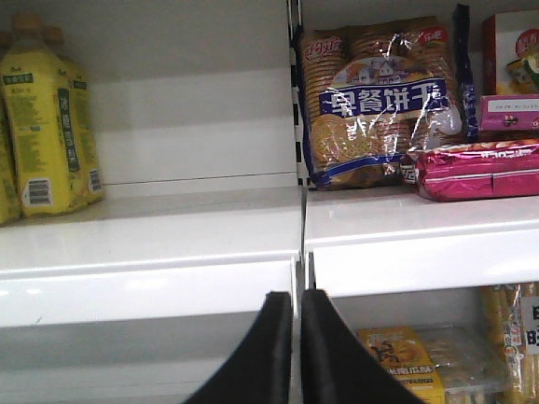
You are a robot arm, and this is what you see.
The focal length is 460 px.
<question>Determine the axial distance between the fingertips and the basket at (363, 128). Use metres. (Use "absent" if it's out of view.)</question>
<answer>absent</answer>
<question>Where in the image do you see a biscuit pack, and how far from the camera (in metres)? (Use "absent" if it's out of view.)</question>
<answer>(378, 104), 0.511 m</answer>
